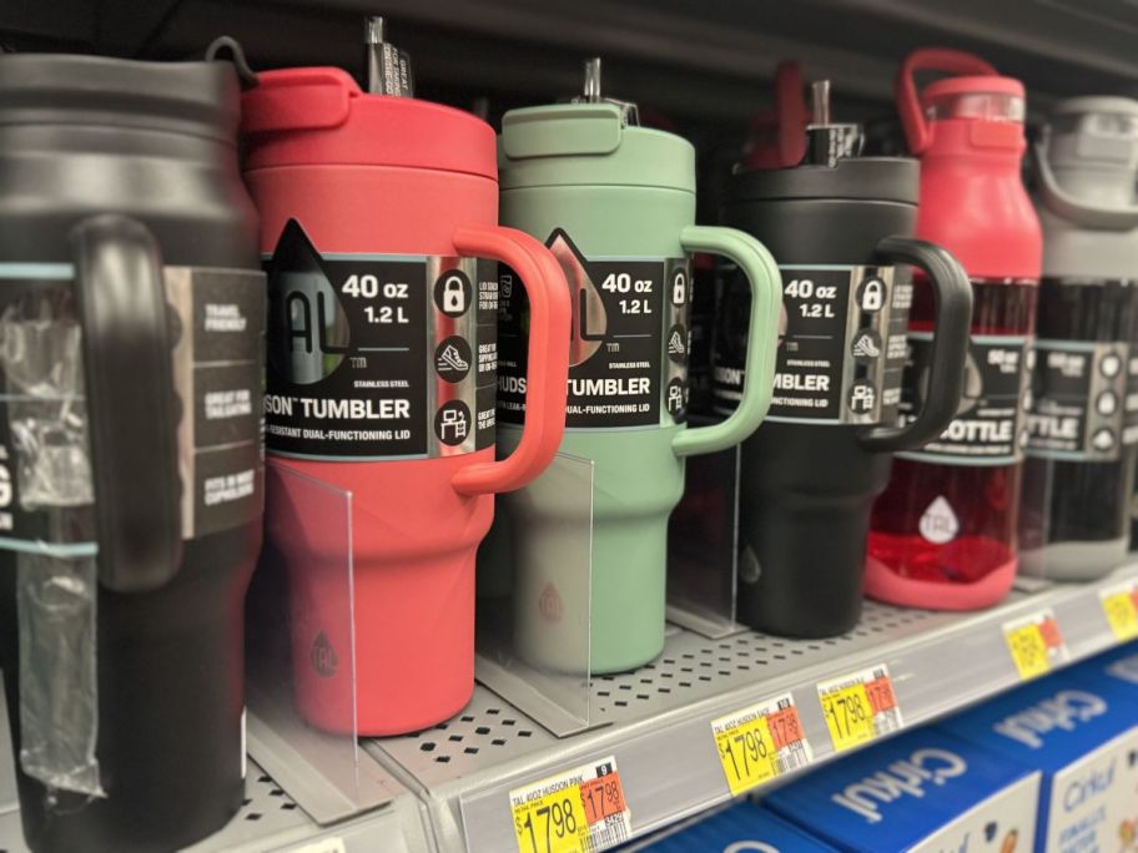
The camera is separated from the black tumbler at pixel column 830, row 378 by 775 mm.
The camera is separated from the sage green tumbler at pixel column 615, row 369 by 710 mm.
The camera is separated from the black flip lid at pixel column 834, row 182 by 763 mm.
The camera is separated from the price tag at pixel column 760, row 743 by 730 mm.
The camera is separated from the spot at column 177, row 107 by 571 mm.
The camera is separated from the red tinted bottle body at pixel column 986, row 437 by 858 mm.
